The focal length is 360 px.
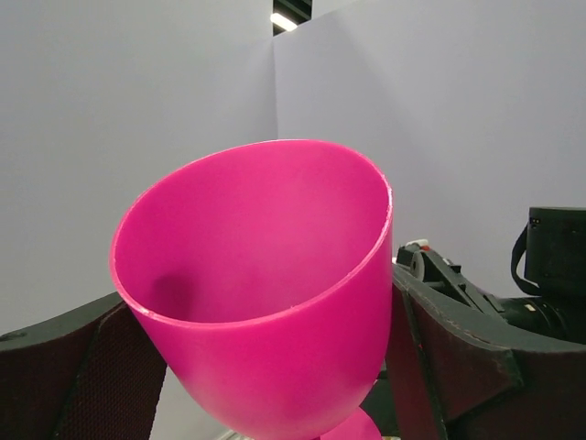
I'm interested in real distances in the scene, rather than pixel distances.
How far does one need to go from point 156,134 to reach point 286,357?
2.172ft

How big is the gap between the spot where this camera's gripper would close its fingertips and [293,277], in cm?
1.1

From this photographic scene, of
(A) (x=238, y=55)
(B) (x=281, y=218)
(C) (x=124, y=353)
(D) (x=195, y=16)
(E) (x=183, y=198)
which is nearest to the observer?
(C) (x=124, y=353)

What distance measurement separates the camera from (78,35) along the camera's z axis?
0.54 m

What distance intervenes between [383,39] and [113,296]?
0.79 metres

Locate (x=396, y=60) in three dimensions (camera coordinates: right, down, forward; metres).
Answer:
(0.206, -0.335, 0.730)

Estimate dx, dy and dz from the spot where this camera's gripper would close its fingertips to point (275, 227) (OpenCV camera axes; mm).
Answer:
(-2, -17, -1)

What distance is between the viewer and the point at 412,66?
712 millimetres

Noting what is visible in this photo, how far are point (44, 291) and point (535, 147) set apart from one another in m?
0.82

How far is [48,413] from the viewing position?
0.07m

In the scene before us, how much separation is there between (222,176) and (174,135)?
61.1 centimetres

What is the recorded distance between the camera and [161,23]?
65.4 centimetres

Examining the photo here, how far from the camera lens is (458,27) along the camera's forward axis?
652 mm

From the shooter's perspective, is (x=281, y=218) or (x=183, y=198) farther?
(x=281, y=218)

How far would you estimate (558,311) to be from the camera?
0.816 feet

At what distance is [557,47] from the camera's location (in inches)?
22.46

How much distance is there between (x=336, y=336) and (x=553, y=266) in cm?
24.3

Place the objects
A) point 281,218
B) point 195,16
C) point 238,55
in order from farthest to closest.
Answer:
point 238,55, point 195,16, point 281,218

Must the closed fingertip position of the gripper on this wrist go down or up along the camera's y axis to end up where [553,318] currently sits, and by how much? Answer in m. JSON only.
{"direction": "down", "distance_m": 0.046}

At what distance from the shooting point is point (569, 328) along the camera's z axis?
0.24 m

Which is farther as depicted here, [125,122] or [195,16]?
[195,16]

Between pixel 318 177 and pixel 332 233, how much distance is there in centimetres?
2.3

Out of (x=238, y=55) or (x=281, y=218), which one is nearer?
(x=281, y=218)

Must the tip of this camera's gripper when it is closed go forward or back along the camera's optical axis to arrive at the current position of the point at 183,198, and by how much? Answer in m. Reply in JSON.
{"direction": "back", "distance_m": 0.023}

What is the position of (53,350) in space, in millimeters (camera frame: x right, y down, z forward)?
(-45, 23, 66)

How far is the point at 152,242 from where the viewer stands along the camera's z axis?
0.12 meters

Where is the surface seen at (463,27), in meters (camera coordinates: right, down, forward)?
(0.305, -0.358, 0.646)
